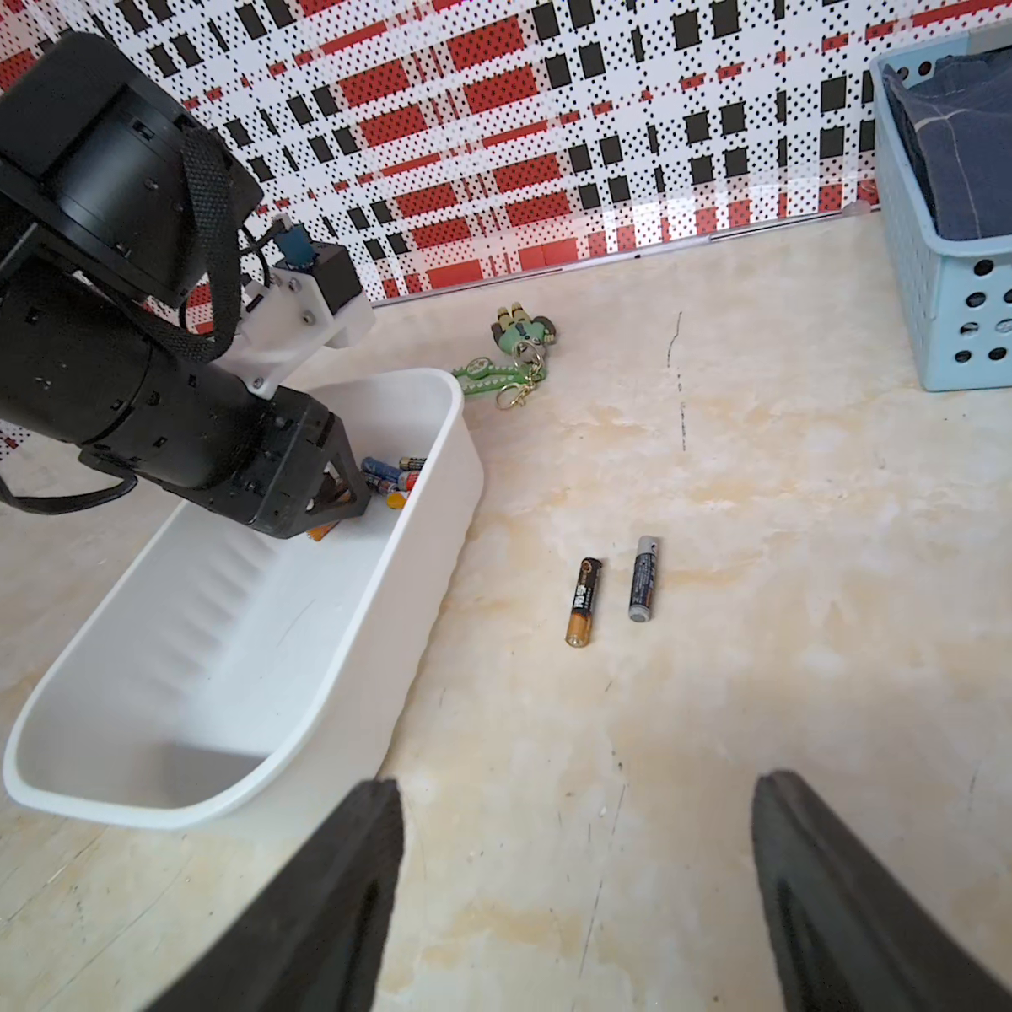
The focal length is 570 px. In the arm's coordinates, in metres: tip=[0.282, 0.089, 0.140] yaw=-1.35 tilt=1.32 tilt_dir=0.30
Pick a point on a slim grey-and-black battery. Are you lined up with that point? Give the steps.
Slim grey-and-black battery: at (640, 609)
Where the gripper would land if lowered vertically: (685, 991)
Gap right in the image ≈ 0.000 m
Gap up in the image ≈ 0.130 m
Image right, in the arm's axes = (cos(yaw), sin(yaw)) = (cos(-1.35), sin(-1.35)) = (0.219, -0.976)
Image up, in the arm's axes = (-sin(yaw), cos(yaw)) = (0.976, 0.219)
Move = gap right · image right + gap up · image up = 0.000 · (0.219, -0.976) + 0.130 · (0.976, 0.219) = (0.127, 0.028) m
New position = tip + move = (0.282, 0.089) + (0.127, 0.028) = (0.409, 0.117) m
Length of the move = √(0.127² + 0.028²) = 0.130 m
Lined up (within 0.02 m)? 0.130 ≥ 0.02, so no
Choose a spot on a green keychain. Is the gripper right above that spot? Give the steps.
Green keychain: at (522, 331)
Where the gripper would land if lowered vertically: (685, 991)
Gap right in the image ≈ -0.069 m
Gap up in the image ≈ 0.380 m
Image right, in the arm's axes = (cos(yaw), sin(yaw)) = (cos(-1.35), sin(-1.35)) = (0.219, -0.976)
Image up, in the arm's axes = (-sin(yaw), cos(yaw)) = (0.976, 0.219)
Move = gap right · image right + gap up · image up = -0.069 · (0.219, -0.976) + 0.380 · (0.976, 0.219) = (0.356, 0.151) m
New position = tip + move = (0.282, 0.089) + (0.356, 0.151) = (0.638, 0.240) m
Length of the move = √(0.356² + 0.151²) = 0.387 m
Lined up (within 0.02 m)? 0.387 ≥ 0.02, so no
